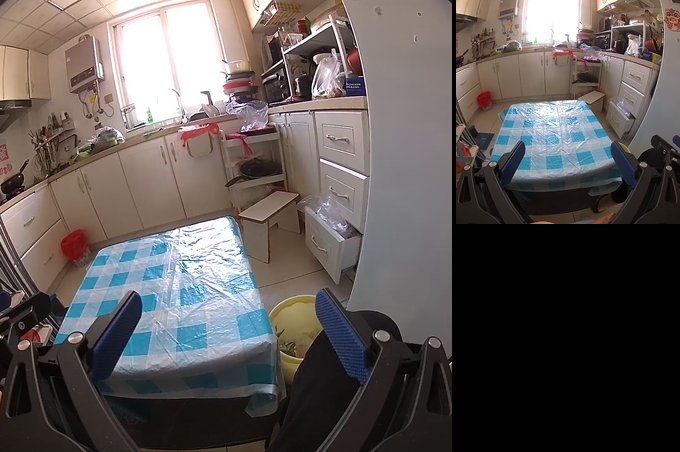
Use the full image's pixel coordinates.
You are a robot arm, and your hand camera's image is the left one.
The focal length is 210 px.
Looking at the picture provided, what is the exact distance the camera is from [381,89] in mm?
270

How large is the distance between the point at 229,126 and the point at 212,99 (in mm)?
604

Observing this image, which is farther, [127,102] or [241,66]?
[127,102]

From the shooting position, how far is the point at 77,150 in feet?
4.37

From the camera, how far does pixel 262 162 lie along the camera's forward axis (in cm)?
139.7

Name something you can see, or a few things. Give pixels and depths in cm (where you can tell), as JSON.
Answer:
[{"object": "yellow bin", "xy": [289, 333], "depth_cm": 57.7}, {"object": "white fridge", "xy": [430, 167]}, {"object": "bottom drawer", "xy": [331, 243], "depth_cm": 76.1}, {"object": "small white stool", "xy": [272, 220]}]

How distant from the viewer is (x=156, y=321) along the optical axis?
14.98 inches

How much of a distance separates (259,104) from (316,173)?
51.8cm

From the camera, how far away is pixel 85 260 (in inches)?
58.63

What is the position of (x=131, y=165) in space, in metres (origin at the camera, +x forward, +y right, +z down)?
(1.431, -0.699, -0.450)

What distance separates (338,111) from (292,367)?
2.686 feet

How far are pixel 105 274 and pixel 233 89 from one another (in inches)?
63.13

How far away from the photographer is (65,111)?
149.7cm

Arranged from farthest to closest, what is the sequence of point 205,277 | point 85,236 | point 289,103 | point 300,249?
point 85,236
point 300,249
point 289,103
point 205,277

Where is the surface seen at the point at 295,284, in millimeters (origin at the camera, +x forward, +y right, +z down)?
(953, 332, 273)

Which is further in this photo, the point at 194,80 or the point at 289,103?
the point at 194,80

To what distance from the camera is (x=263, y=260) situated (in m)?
1.15

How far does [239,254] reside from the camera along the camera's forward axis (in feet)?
1.74
